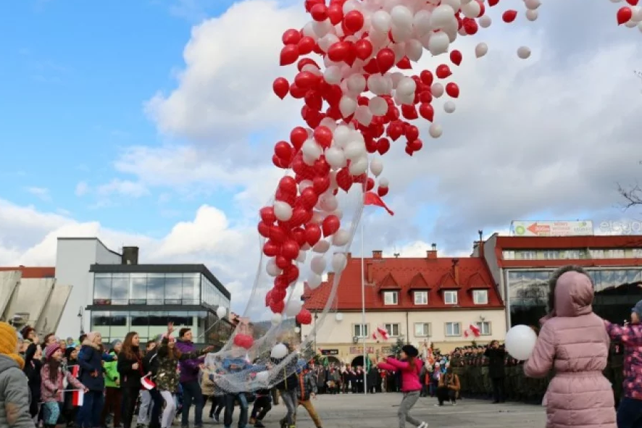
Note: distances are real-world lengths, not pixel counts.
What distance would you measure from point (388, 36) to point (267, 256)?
7.29 feet

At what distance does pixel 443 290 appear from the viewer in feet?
184

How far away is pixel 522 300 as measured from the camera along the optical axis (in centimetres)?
5520

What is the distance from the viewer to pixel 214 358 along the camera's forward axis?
8.20 meters

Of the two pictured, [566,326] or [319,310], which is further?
[319,310]

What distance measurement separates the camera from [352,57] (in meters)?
5.74

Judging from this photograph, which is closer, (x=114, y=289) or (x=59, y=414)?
(x=59, y=414)

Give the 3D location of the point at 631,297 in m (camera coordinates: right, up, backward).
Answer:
(15.80, -4.24, -36.31)

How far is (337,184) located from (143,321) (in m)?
52.6

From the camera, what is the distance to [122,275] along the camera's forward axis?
5782 centimetres

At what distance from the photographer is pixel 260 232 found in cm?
648

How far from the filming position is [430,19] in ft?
18.5

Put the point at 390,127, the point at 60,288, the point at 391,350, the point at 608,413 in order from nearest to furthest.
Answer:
the point at 608,413 → the point at 390,127 → the point at 60,288 → the point at 391,350

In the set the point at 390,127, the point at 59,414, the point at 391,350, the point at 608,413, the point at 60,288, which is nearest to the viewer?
the point at 608,413

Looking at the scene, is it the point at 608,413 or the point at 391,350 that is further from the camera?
the point at 391,350

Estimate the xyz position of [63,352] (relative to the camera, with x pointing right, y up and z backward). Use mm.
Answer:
(-4721, -2536, -13118)

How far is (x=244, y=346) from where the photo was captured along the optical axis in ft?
24.4

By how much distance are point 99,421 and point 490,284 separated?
47035 millimetres

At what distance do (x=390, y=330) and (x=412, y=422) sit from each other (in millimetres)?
44946

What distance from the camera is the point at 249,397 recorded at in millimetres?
15011

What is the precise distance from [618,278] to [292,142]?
172 ft

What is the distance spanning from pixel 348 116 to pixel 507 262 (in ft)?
171

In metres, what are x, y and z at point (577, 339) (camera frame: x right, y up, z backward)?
(1.94, -0.95, -5.40)
